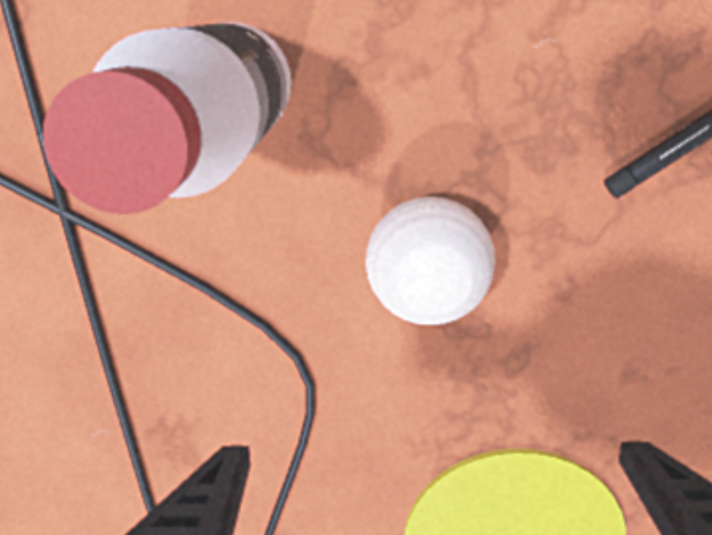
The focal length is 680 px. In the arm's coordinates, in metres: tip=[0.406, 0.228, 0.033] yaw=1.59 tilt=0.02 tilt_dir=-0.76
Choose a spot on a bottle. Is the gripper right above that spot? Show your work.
Bottle: at (160, 122)
Going straight down, the gripper lands at: (411, 289)
Offset right in the picture ~ -0.056 m
Offset up in the picture ~ 0.072 m
Picture right, in the arm's axes = (cos(yaw), sin(yaw)) = (cos(1.59), sin(1.59)) = (-0.019, 1.000)
Picture up, in the arm's axes = (-sin(yaw), cos(yaw)) = (-1.000, -0.019)
Move = offset right * picture right + offset up * picture up = -0.056 * (-0.019, 1.000) + 0.072 * (-1.000, -0.019) = (-0.071, -0.057) m
New position = tip + move = (0.406, 0.228) + (-0.071, -0.057) = (0.335, 0.171) m
Length of the move = sqrt((-0.071)**2 + (-0.057)**2) = 0.091 m
Lined up (within 0.02 m)? 0.091 >= 0.02, so no
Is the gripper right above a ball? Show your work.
Ball: at (430, 261)
Going straight down, the gripper lands at: (411, 289)
Offset right in the picture ~ 0.006 m
Offset up in the picture ~ 0.011 m
Picture right, in the arm's axes = (cos(yaw), sin(yaw)) = (cos(1.59), sin(1.59)) = (-0.019, 1.000)
Picture up, in the arm's axes = (-sin(yaw), cos(yaw)) = (-1.000, -0.019)
Move = offset right * picture right + offset up * picture up = 0.006 * (-0.019, 1.000) + 0.011 * (-1.000, -0.019) = (-0.011, 0.006) m
New position = tip + move = (0.406, 0.228) + (-0.011, 0.006) = (0.395, 0.234) m
Length of the move = sqrt((-0.011)**2 + 0.006**2) = 0.013 m
Lined up (within 0.02 m)? 0.013 < 0.02, so yes
